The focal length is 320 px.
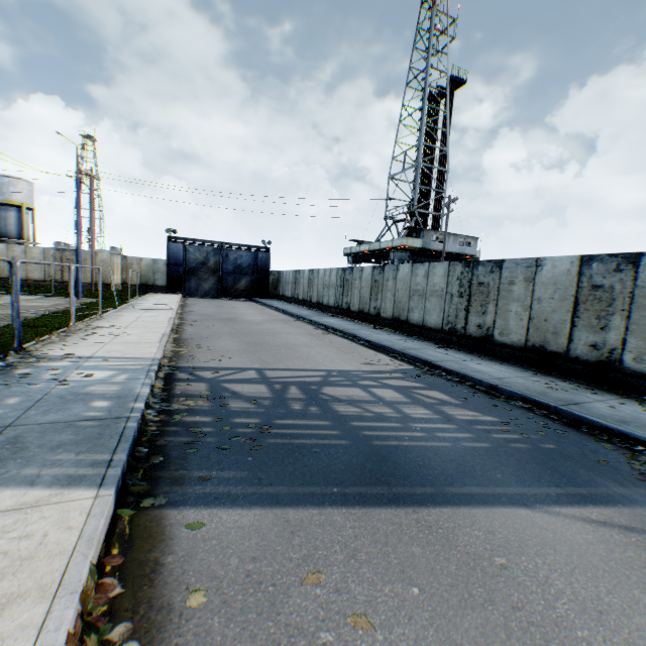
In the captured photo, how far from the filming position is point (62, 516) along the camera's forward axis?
108 inches

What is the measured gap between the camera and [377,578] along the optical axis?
2584 millimetres

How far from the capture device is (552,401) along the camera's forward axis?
6.89 m

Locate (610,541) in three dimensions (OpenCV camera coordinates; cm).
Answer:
(283, 215, 318)

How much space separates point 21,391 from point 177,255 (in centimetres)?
3232

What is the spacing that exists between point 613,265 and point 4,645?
11.6 meters

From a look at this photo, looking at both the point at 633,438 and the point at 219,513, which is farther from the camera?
the point at 633,438

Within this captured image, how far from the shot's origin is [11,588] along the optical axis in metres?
2.09

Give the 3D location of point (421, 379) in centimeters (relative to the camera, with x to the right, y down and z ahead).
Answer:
(263, 150, 864)

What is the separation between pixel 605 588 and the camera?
104 inches

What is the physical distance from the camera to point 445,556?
2.85 meters

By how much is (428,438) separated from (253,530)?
10.4 ft

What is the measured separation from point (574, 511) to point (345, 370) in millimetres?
5786

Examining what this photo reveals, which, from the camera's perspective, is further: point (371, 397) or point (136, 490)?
point (371, 397)

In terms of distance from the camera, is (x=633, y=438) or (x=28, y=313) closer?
(x=633, y=438)

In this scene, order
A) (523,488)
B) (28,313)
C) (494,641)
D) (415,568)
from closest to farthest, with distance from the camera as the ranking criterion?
1. (494,641)
2. (415,568)
3. (523,488)
4. (28,313)

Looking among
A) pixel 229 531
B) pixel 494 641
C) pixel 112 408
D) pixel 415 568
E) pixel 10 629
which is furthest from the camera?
pixel 112 408

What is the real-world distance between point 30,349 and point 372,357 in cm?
918

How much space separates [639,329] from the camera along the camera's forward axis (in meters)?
7.71

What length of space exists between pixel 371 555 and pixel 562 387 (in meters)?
7.71

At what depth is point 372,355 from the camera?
1119 cm

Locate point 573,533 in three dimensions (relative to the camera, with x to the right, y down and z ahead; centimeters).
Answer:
(253, 212, 326)

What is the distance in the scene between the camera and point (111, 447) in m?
3.84
